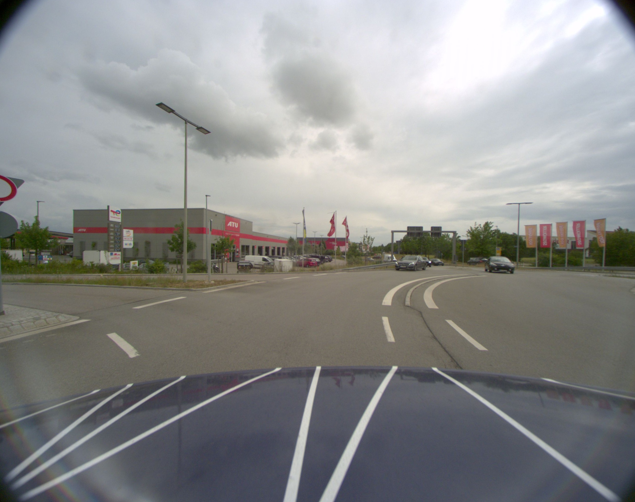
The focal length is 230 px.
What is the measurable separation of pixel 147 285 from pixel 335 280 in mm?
9702

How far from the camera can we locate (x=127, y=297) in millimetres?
8758

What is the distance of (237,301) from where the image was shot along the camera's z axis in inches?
298

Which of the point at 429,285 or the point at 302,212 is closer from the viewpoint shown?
the point at 429,285

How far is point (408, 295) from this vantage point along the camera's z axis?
8818 millimetres

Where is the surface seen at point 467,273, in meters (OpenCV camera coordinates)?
(13.82, 2.05, 20.72)

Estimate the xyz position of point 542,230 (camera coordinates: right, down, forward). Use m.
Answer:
(38.43, -3.42, 38.39)

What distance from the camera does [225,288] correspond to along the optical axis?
33.1 ft

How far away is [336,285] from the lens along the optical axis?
11343mm

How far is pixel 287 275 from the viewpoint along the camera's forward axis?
17.1 metres

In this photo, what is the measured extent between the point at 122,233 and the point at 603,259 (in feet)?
280

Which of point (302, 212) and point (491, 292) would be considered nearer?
point (491, 292)

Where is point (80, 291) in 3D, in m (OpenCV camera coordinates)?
(-10.74, 1.86, 10.29)

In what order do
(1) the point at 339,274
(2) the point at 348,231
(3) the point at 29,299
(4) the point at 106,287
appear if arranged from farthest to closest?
(2) the point at 348,231
(1) the point at 339,274
(4) the point at 106,287
(3) the point at 29,299

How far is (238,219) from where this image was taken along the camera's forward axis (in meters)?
46.3

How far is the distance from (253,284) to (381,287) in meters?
6.46

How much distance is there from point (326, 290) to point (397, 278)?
7.43m

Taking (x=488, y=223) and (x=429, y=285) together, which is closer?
(x=429, y=285)

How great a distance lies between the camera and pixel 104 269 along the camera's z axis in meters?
22.0

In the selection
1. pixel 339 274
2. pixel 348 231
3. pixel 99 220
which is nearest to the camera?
pixel 339 274

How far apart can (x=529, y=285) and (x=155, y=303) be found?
1748 cm

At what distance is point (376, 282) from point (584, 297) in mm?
8120

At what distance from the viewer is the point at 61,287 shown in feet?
39.6
